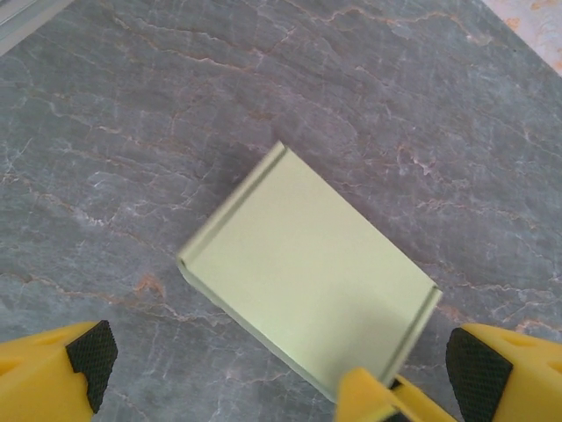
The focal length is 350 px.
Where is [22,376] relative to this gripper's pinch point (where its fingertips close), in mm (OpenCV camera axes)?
(-48, -4, -31)

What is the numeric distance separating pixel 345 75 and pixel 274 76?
0.218 ft

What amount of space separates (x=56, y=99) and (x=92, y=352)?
0.702 feet

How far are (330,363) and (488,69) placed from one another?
341 mm

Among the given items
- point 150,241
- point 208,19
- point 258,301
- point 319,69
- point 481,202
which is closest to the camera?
point 258,301

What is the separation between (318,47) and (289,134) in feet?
0.295

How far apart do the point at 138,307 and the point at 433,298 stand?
0.638ft

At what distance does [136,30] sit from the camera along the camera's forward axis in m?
0.259

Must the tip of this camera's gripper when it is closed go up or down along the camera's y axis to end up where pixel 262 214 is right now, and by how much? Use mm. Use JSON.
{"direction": "up", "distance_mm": 33}

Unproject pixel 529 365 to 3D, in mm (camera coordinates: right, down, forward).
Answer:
(49, 30, 66)

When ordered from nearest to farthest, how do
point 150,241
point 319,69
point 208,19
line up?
1. point 150,241
2. point 208,19
3. point 319,69

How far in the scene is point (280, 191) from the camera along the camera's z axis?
21.1 centimetres

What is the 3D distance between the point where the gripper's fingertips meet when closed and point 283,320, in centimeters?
10.7

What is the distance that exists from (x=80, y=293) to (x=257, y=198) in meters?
0.128

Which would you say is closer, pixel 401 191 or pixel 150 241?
pixel 150 241

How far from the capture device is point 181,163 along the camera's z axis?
0.818 feet

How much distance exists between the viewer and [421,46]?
335mm

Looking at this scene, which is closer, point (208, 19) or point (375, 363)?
point (375, 363)

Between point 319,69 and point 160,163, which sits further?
point 319,69

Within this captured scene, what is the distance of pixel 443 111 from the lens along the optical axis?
0.328 metres

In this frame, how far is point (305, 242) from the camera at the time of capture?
0.683 feet

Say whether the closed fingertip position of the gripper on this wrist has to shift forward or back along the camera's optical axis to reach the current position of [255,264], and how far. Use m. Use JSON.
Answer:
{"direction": "forward", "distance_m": 0.105}

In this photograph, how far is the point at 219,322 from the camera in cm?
23.6

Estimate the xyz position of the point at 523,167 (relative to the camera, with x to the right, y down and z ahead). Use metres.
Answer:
(0.248, -0.044, 0.343)

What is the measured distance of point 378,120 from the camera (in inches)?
11.96

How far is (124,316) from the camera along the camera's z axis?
22.0 centimetres

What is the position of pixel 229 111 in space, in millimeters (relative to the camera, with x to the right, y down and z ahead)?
(-36, -78, 267)
